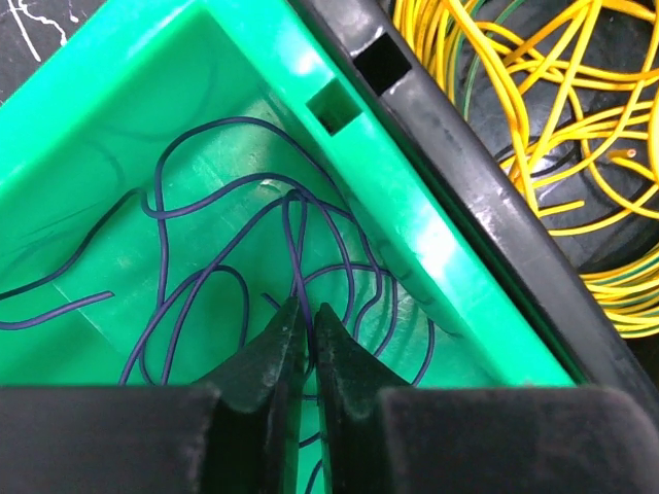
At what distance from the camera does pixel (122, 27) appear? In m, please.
About 0.067 m.

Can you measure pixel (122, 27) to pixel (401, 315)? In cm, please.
Estimated: 12.2 cm.

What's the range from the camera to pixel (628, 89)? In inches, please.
Roughly 5.5 in.

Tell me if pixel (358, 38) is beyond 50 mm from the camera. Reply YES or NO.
YES

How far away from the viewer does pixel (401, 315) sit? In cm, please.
Somewhere near 15.8 cm.

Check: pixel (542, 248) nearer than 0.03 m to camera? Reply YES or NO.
NO

